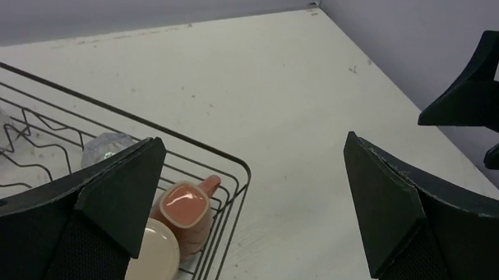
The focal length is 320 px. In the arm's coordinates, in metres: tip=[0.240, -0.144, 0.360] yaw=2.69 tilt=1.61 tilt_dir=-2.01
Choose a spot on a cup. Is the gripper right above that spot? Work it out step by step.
Cup: pixel (150, 273)
Where the gripper would land: below the image
Offset right in the image ≈ -0.036 m
Offset up in the image ≈ 0.000 m
Image right, in the arm's axes = (cos(yaw), sin(yaw)) = (cos(2.69), sin(2.69)) = (-0.900, 0.436)
Image up, in the arm's axes = (-sin(yaw), cos(yaw)) = (-0.436, -0.900)
Move = offset right · image right + offset up · image up = -0.036 · (-0.900, 0.436) + 0.000 · (-0.436, -0.900) = (0.032, -0.016) m
Goal = tip + move = (0.240, -0.144) + (0.032, -0.016) = (0.272, -0.160) m
Distance to move = √(0.032² + (-0.016)²) = 0.036 m
Lined up (within 0.02 m)? 0.036 ≥ 0.02, so no
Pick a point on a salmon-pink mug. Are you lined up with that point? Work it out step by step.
Salmon-pink mug: pixel (182, 208)
Where the gripper would land: below the image
Offset right in the image ≈ -0.020 m
Offset up in the image ≈ 0.077 m
Image right, in the arm's axes = (cos(yaw), sin(yaw)) = (cos(2.69), sin(2.69)) = (-0.900, 0.436)
Image up, in the arm's axes = (-sin(yaw), cos(yaw)) = (-0.436, -0.900)
Move = offset right · image right + offset up · image up = -0.020 · (-0.900, 0.436) + 0.077 · (-0.436, -0.900) = (-0.016, -0.078) m
Goal = tip + move = (0.240, -0.144) + (-0.016, -0.078) = (0.224, -0.222) m
Distance to move = √((-0.016)² + (-0.078)²) = 0.080 m
Lined up (within 0.02 m)? 0.080 ≥ 0.02, so no
